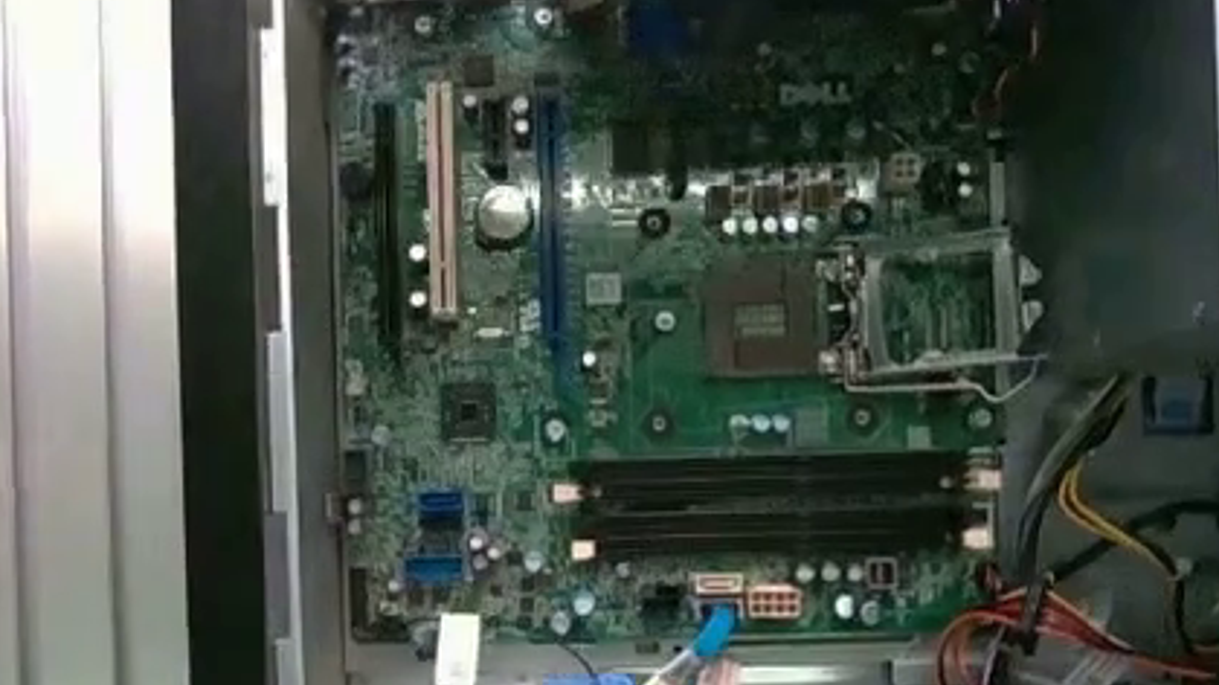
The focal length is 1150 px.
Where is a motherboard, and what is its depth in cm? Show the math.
Location: (680, 314)
Edge pixels: (341, 319), (1023, 319)
Span in pixels = 1023 − 341 = 682 px
Physical span ≈ 24.9 cm
Distance = focal length × physical span / span in pixels = 1150 × 24.9 / 682 = 42.0 cm
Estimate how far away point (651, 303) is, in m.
0.434
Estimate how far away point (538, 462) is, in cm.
43.6
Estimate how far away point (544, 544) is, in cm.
43.5
